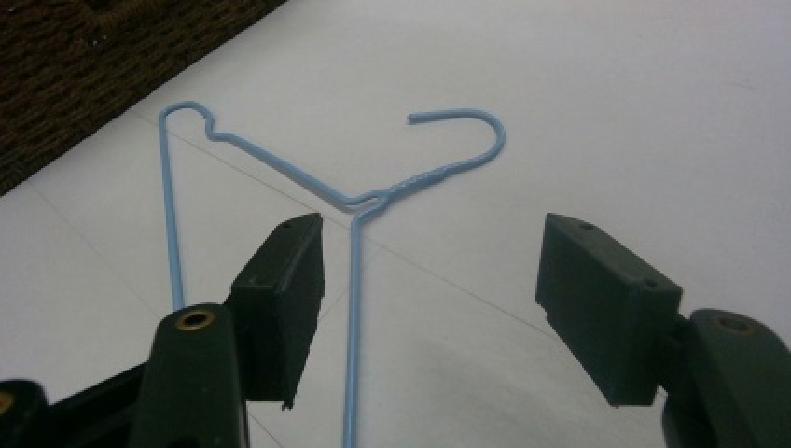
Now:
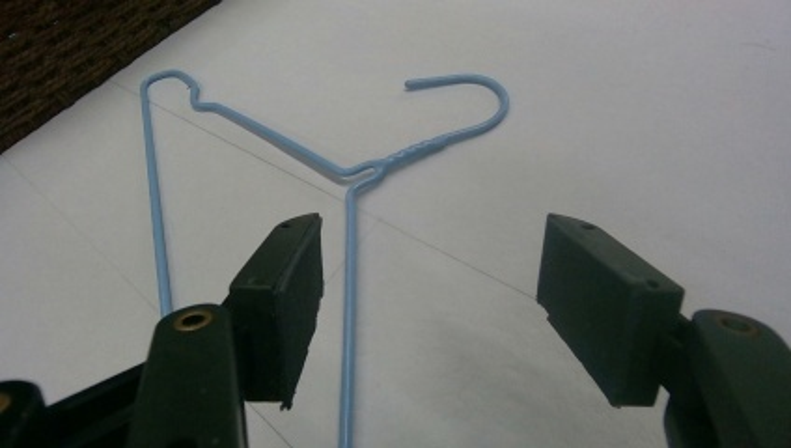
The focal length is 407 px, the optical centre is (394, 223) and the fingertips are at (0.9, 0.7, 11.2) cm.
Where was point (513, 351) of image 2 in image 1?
[507, 374]
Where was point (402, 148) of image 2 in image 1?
[404, 179]
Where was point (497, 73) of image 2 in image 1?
[494, 108]
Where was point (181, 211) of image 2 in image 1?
[196, 237]
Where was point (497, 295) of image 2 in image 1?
[492, 321]
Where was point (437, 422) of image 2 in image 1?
[435, 441]
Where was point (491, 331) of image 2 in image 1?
[487, 354]
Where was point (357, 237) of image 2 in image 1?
[361, 263]
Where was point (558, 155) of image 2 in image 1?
[552, 186]
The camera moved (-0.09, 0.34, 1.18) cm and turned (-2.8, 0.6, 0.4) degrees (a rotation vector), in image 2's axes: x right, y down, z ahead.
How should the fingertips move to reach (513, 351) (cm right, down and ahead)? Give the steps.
Same point in image 1: (507, 374)
Lens distortion: small
With the camera's turn undone = (507, 374) rotated by (2.8, -0.6, -0.4) degrees = (502, 351)
Shift in x = 502 − 513 = -11 px
Pixels from centre = 502 − 394 = 108 px
Depth = (focal length × move right − pixels from centre × move ahead) ÷ shift = (407 × (-0.09) − 108 × 1.18) ÷ (-11) = (-36.63 − 127.44) ÷ (-11) = -164.07 ÷ (-11) = 14.9 cm
Right of the camera = (x − centre x) × depth ÷ focal length = (513 − 394) × 14.9 ÷ 407 = 4.4 cm
Down from the camera = (y − centre y) × depth ÷ focal length = (351 − 223) × 14.9 ÷ 407 = 4.7 cm
From the fingertips = (right, down, depth) − fingertips = (4.4, 4.7, 14.9) − (0.9, 0.7, 11.2) = (3.5, 4.0, 3.7) cm
Between the fingers? no
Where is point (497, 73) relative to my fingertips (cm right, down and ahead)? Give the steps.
Same point in image 1: (494, 108)
Lens distortion: small
With the camera's turn undone = (494, 108) rotated by (2.8, -0.6, -0.4) degrees = (490, 86)
Shift in y = 86 − 73 = 13 px
Pixels from centre = 86 − 223 = -137 px
Depth = (focal length × move down − pixels from centre × move ahead) ÷ shift = (407 × 0.34 − (-137) × 1.18) ÷ 13 = (138.38 − (-161.66)) ÷ 13 = 300.04 ÷ 13 = 23.1 cm
Right of the camera = (x − centre x) × depth ÷ focal length = (497 − 394) × 23.1 ÷ 407 = 5.8 cm
Down from the camera = (y − centre y) × depth ÷ focal length = (73 − 223) × 23.1 ÷ 407 = -8.5 cm
From the fingertips = (right, down, depth) − fingertips = (5.8, -8.5, 23.1) − (0.9, 0.7, 11.2) = (4.9, -9.2, 11.9) cm
Between the fingers? no
